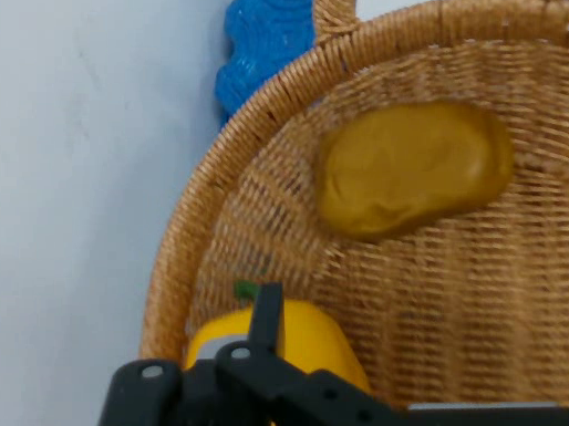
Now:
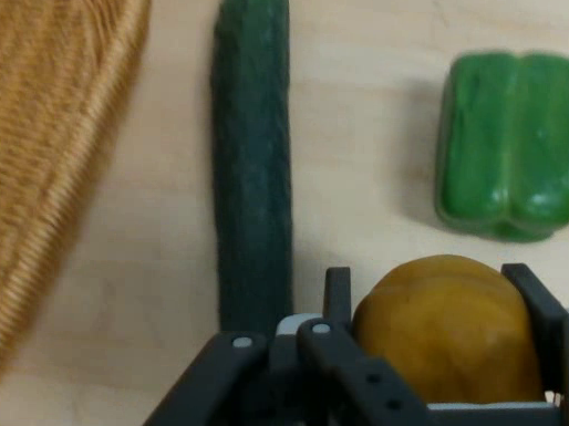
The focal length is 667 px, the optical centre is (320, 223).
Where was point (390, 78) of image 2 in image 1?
out of view
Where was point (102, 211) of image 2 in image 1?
out of view
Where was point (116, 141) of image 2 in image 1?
out of view
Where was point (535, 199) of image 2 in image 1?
out of view
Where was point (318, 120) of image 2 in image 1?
out of view
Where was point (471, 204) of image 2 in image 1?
out of view
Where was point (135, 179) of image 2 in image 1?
out of view
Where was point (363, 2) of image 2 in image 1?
out of view
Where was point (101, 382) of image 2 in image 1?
out of view
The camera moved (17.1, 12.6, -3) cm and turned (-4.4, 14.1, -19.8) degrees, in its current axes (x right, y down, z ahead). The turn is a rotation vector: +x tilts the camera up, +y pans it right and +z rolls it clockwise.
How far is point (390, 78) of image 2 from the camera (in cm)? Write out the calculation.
Match in image 1: out of view, so can't triangulate
Estimated depth ≈ 33.2 cm
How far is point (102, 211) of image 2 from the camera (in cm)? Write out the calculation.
Match in image 1: out of view, so can't triangulate
Estimated depth ≈ 31.3 cm
